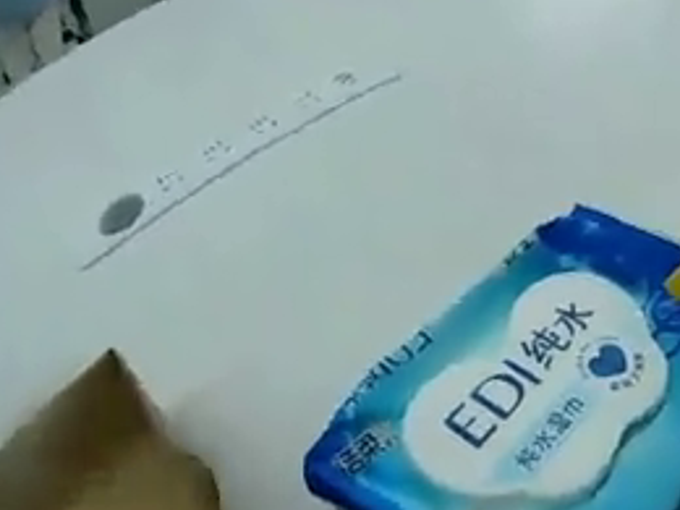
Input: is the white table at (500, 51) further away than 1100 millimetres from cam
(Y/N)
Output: N
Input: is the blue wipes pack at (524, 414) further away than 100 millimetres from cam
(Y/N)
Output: Y
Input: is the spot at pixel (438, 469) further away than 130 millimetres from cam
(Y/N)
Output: Y
